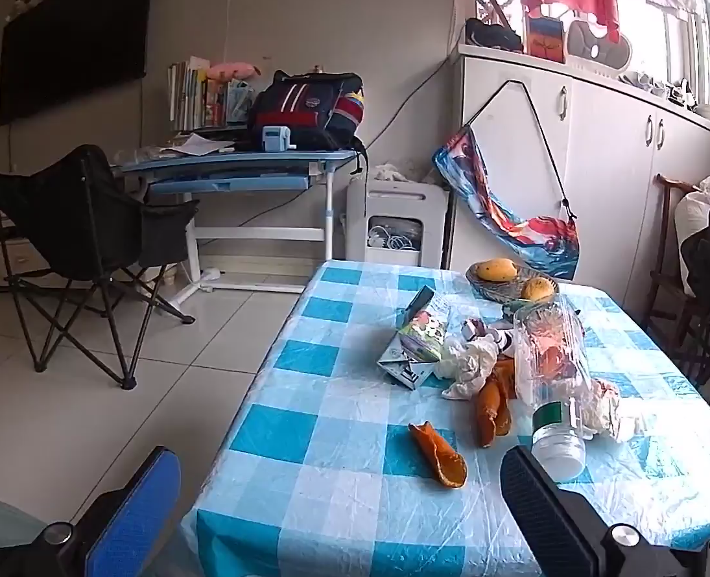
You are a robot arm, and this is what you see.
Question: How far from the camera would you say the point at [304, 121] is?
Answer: 110.4 cm

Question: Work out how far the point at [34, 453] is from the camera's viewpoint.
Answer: 68.3 cm

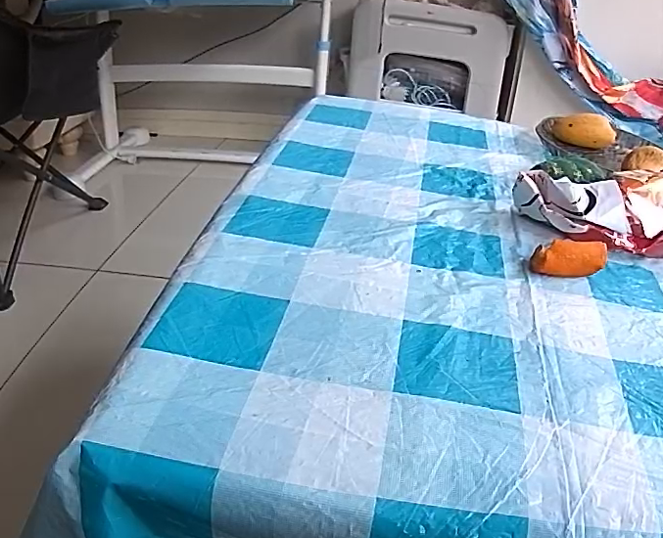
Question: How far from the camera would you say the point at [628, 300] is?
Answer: 32.5 cm

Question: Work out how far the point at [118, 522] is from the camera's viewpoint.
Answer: 19.9 cm

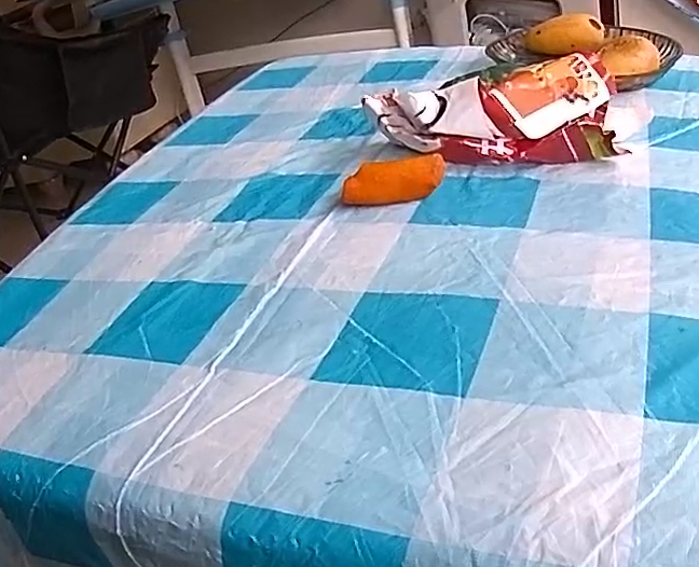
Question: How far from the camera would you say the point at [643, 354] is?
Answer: 20.2 cm

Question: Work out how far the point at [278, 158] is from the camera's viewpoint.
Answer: 40.8 cm

